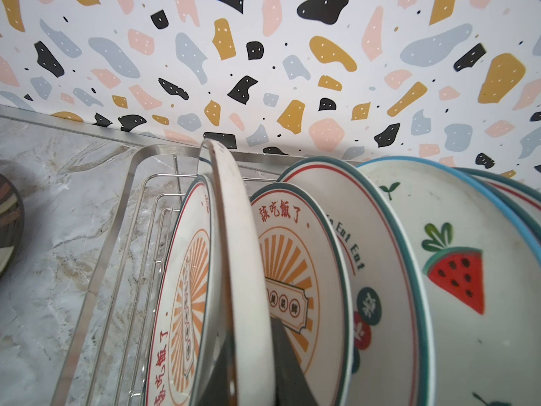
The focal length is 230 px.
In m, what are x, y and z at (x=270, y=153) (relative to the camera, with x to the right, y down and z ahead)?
(-0.001, -0.084, 0.409)

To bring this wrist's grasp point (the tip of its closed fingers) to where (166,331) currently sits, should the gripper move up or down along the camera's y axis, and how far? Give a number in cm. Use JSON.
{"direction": "down", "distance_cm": 5.8}

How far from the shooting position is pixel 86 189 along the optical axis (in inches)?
11.57

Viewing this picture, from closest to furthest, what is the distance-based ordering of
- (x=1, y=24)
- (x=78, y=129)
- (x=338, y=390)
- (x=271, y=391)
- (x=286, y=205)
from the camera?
(x=271, y=391)
(x=338, y=390)
(x=286, y=205)
(x=1, y=24)
(x=78, y=129)

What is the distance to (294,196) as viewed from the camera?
15.6cm

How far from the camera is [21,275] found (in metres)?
0.23

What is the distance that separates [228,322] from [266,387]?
0.02 meters

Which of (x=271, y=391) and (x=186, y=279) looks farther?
(x=186, y=279)

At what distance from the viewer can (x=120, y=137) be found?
14.30 inches

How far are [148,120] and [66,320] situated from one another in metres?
0.28

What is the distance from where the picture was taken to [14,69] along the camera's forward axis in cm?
30.4

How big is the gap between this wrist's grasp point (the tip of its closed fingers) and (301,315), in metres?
0.05

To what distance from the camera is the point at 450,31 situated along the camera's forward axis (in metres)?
0.26

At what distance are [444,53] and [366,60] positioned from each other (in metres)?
0.09

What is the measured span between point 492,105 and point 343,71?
207 millimetres

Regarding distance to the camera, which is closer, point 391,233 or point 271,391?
point 271,391

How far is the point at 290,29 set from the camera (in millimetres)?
261

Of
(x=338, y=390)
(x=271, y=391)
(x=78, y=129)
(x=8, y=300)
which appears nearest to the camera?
(x=271, y=391)

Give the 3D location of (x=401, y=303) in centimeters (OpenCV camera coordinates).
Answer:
(5.5, 3.9, 9.9)

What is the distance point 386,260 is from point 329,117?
28.1 centimetres

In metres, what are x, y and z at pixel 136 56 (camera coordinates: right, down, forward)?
(-0.178, -0.181, 0.287)

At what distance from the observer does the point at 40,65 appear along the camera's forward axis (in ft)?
0.98

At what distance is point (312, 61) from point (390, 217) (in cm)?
24.8

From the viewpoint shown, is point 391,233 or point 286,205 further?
point 286,205

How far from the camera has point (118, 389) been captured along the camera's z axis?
204mm

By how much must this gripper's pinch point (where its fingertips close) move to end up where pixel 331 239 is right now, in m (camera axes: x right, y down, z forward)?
(0.040, -0.031, 0.032)

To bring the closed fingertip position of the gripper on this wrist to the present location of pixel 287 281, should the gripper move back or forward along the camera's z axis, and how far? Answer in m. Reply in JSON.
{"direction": "forward", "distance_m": 0.056}
